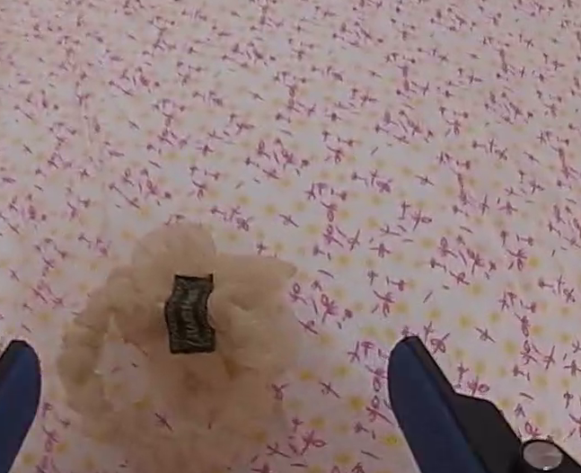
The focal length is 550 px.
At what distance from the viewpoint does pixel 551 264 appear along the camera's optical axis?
7.64 inches

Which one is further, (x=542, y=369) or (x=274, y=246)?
(x=274, y=246)

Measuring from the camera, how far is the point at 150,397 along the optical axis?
0.556ft

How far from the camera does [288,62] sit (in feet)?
0.834

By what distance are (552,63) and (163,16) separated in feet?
0.684

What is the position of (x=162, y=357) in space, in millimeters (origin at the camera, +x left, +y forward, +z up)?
(40, 172, -39)

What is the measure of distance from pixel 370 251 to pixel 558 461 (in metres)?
0.128

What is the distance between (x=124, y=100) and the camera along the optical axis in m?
0.244

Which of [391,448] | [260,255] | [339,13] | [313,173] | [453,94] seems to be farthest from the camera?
[339,13]

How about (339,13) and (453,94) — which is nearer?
(453,94)

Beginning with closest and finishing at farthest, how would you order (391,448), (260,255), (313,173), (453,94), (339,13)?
(391,448) → (260,255) → (313,173) → (453,94) → (339,13)

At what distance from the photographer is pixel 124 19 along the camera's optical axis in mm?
277

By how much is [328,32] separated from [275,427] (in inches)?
7.55

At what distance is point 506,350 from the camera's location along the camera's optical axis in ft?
0.584

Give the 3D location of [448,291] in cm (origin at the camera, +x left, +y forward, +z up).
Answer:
(-5.6, 19.0, -2.0)

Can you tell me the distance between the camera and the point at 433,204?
8.24 inches

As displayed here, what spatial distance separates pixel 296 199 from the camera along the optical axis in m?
0.213

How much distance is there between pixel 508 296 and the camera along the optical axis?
0.618 feet

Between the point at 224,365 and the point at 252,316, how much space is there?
0.020m

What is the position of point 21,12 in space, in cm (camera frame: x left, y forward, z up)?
(16.2, 28.8, 13.7)

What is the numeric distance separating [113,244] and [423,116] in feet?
0.462

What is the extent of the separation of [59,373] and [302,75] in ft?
0.545

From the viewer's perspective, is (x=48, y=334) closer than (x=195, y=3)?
Yes
